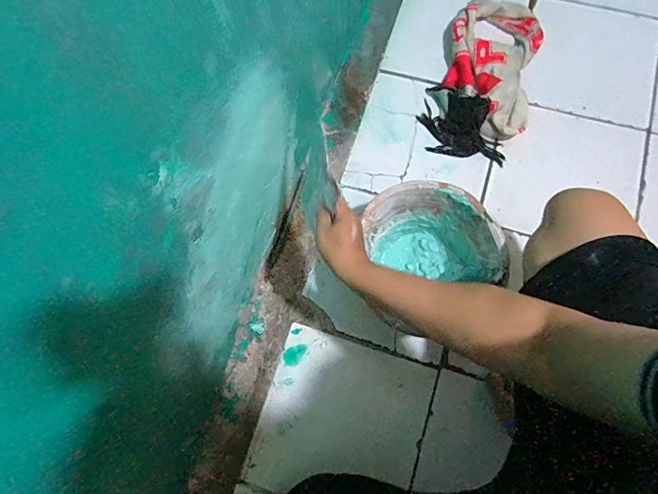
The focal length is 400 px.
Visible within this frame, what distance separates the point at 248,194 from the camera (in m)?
0.616

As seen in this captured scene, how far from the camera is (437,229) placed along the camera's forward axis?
0.764 metres

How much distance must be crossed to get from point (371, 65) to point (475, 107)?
10.36 inches

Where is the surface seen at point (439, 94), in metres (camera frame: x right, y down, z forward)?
(0.247, -0.340, 0.874)

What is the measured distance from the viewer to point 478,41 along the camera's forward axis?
87.0 cm

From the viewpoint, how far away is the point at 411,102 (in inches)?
35.36

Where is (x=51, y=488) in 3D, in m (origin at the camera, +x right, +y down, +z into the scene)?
(-0.428, 0.371, 0.644)

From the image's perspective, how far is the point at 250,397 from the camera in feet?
2.599

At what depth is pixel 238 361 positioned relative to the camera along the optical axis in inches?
31.58

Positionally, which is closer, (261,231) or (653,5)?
(261,231)

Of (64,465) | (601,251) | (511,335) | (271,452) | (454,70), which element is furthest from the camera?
(454,70)

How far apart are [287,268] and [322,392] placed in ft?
0.826

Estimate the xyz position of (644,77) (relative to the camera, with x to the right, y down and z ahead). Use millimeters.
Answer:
(806, -432, 985)

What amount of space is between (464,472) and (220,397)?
466 mm

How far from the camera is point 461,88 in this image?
855 millimetres

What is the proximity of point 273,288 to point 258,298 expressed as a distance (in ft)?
0.120

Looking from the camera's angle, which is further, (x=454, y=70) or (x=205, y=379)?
(x=454, y=70)

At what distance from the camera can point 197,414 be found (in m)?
0.769

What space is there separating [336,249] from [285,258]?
0.322 meters

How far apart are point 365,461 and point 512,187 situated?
24.41 inches

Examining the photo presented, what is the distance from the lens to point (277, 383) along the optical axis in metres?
0.788

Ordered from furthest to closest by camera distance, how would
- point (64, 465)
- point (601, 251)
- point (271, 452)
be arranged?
point (271, 452) > point (64, 465) > point (601, 251)
